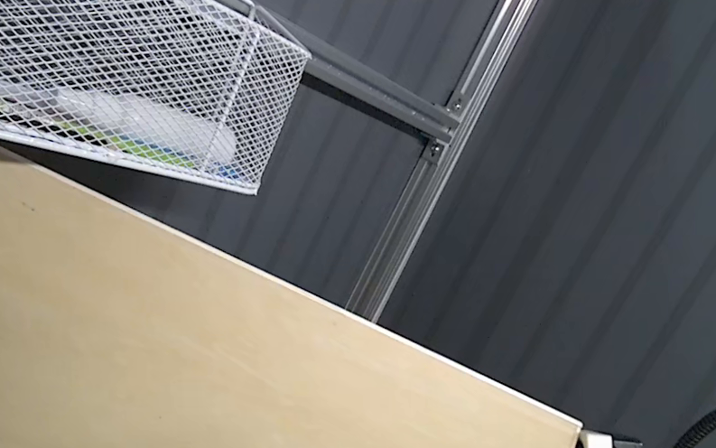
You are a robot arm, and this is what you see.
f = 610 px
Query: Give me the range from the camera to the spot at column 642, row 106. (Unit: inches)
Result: ~27.0 inches
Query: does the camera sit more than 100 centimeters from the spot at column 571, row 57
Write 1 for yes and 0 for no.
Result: 0
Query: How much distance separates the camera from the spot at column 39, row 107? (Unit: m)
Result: ~0.343 meters
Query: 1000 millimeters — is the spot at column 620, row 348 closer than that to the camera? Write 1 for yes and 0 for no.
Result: 1
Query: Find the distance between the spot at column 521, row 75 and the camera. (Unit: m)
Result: ~0.771 meters
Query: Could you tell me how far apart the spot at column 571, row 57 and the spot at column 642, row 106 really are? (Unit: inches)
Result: ~4.0 inches
